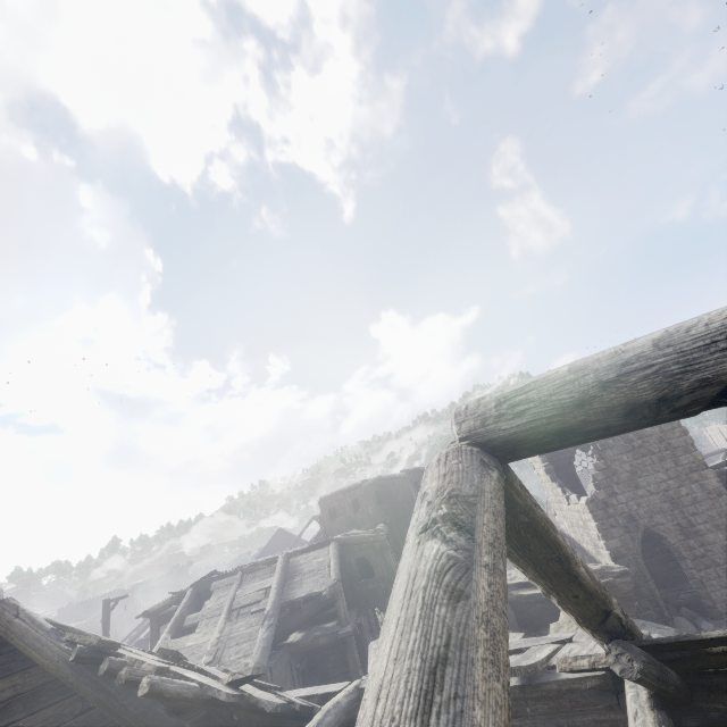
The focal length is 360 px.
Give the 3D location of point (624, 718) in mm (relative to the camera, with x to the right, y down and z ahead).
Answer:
(3348, 4559, 4668)

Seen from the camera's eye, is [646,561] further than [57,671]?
Yes

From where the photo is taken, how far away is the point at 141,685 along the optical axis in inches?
191

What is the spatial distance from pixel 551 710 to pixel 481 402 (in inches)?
227

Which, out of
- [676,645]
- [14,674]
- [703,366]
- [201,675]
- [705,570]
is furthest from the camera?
[705,570]

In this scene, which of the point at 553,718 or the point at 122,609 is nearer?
the point at 553,718

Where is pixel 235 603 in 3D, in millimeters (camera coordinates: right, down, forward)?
(-5323, 10007, 15141)

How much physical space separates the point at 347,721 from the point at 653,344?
304 inches

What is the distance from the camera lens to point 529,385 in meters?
2.11

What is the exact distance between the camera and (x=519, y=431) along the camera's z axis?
80.0 inches

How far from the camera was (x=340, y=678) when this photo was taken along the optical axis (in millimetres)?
15336

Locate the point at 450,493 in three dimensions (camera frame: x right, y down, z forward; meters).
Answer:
(0.44, 0.65, 1.82)

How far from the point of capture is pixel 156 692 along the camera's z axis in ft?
15.8

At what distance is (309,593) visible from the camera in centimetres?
1444

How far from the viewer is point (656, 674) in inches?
130

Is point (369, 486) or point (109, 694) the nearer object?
point (109, 694)

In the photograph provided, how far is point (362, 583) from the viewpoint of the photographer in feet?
54.5

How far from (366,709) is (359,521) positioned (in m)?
27.4

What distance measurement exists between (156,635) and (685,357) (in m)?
22.6

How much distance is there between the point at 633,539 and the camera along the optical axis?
55.3 feet

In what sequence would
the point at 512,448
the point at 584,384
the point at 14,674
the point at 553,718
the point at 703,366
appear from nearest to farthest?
the point at 703,366 < the point at 584,384 < the point at 512,448 < the point at 553,718 < the point at 14,674

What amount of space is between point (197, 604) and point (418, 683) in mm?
20488

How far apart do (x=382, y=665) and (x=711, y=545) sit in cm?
2276
